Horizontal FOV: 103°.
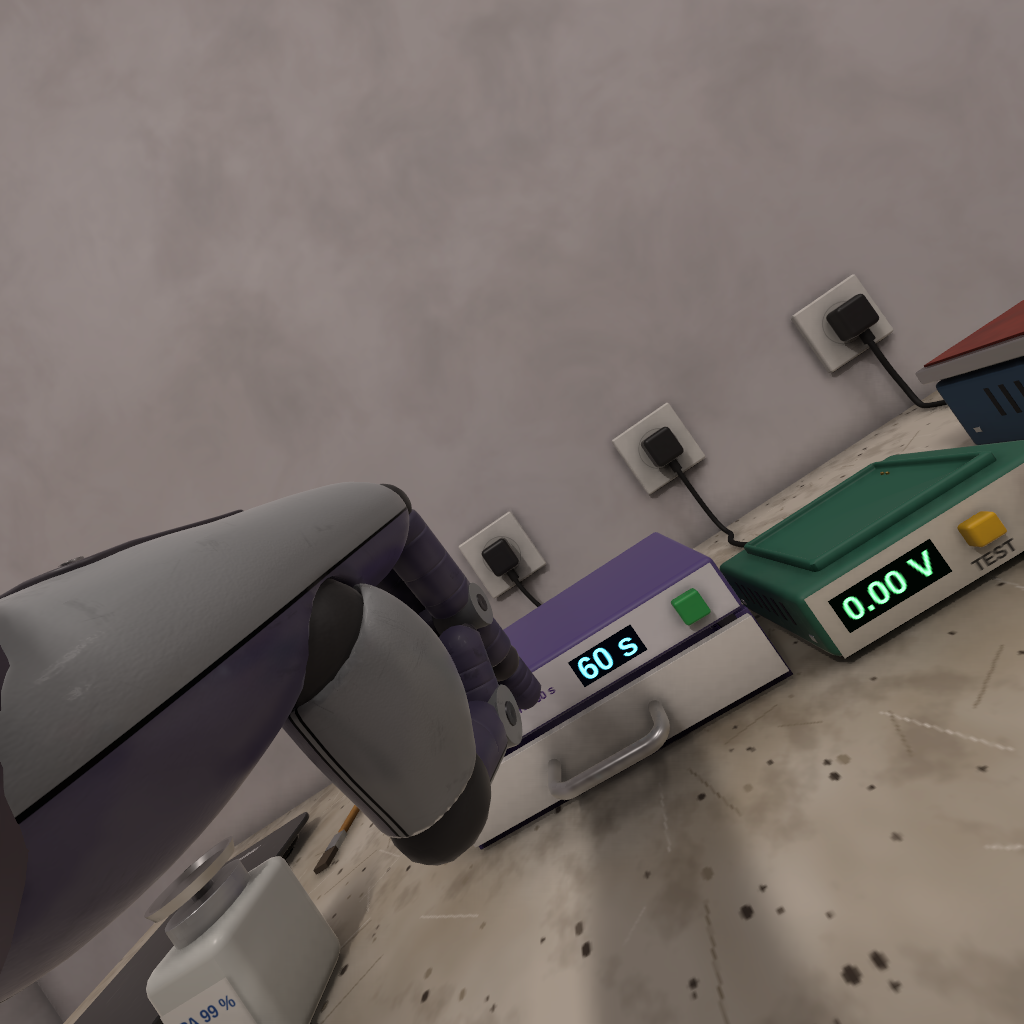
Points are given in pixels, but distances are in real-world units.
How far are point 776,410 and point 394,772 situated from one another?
22.72 inches

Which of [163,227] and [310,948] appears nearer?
[310,948]

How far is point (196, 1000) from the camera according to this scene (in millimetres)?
203

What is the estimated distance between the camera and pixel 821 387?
0.50 meters

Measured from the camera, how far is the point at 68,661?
0.141ft

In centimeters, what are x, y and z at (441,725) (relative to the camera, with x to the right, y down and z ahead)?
(-1.4, 4.3, 8.2)

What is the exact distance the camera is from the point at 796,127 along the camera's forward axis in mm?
486

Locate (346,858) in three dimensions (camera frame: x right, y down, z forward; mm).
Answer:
(-145, 303, 353)

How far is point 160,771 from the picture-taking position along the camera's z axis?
0.147ft

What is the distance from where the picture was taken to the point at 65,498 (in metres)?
0.58

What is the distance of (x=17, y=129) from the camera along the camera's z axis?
1.836 ft

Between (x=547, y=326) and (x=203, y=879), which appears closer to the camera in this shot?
(x=203, y=879)

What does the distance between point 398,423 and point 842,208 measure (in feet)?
1.98

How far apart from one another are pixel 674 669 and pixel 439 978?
0.19 meters

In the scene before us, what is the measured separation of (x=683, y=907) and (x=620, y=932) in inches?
1.13

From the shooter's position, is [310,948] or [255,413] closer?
[310,948]

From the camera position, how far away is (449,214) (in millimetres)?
521

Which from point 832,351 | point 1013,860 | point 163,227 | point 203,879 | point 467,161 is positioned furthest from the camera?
point 163,227

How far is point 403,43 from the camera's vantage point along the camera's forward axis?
0.52 metres

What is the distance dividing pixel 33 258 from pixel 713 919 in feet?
3.25

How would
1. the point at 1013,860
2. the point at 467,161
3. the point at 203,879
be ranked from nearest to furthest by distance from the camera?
the point at 1013,860 → the point at 203,879 → the point at 467,161

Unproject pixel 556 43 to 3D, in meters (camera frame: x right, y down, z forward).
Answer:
(0.055, -0.583, 0.502)
